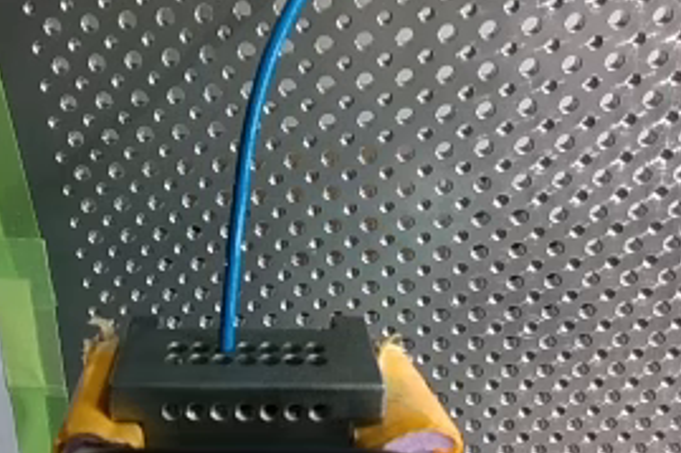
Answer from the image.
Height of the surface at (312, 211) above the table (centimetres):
0
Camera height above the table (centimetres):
40
